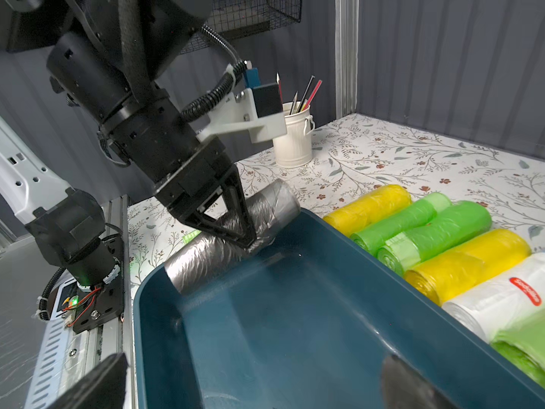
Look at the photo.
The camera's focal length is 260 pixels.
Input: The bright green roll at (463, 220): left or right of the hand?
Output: right
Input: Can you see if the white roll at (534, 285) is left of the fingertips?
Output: no
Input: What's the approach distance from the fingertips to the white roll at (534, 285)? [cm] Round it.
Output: approx. 13 centimetres
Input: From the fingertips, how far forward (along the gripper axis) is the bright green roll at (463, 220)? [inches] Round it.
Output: approx. 9 inches
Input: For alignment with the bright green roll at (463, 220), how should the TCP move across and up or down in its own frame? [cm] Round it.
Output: 26 centimetres to the right, then 5 centimetres down
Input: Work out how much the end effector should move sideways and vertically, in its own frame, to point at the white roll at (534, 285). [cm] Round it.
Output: 26 centimetres to the right, then 7 centimetres down
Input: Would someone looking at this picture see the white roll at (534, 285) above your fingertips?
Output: yes
